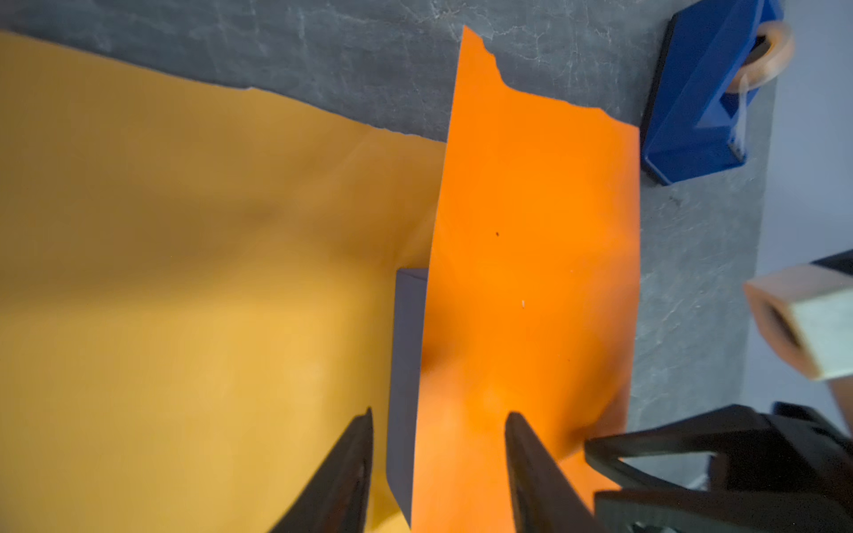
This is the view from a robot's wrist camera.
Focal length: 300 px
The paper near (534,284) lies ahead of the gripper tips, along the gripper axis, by 6.2 centimetres.
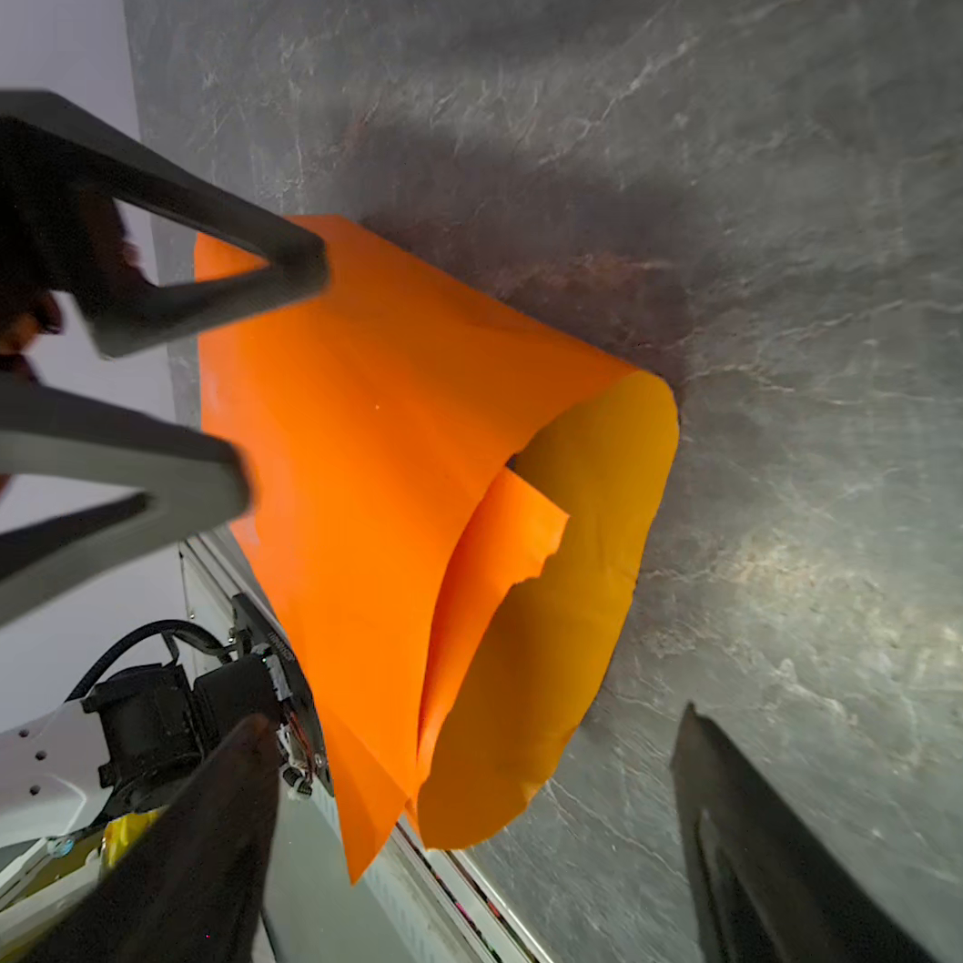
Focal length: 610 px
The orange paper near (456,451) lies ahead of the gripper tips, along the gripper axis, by 6.3 centimetres.
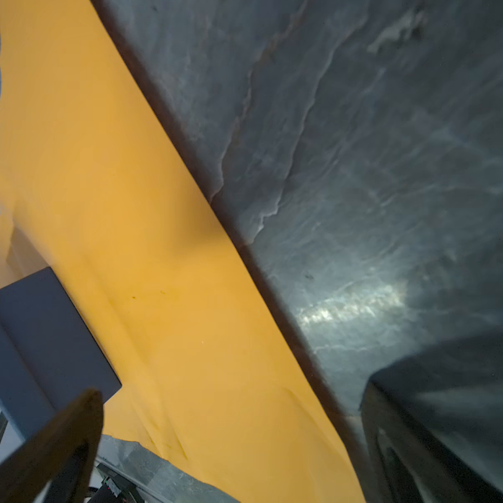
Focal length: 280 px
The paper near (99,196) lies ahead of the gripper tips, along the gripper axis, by 8.2 centimetres.
